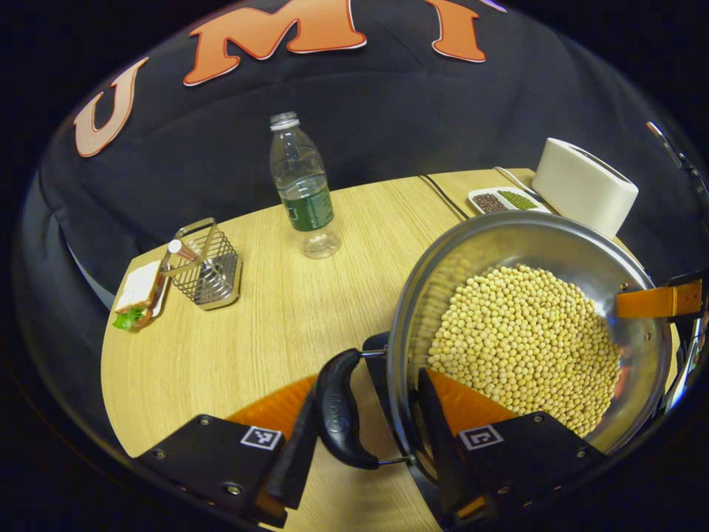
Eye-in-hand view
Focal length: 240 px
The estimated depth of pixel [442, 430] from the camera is 7.4 cm.
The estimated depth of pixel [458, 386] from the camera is 11.0 cm.
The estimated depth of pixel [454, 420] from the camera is 7.9 cm.
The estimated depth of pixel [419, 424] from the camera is 9.3 cm.
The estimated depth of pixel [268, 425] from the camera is 8.1 cm.
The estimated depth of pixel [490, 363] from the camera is 14.7 cm.
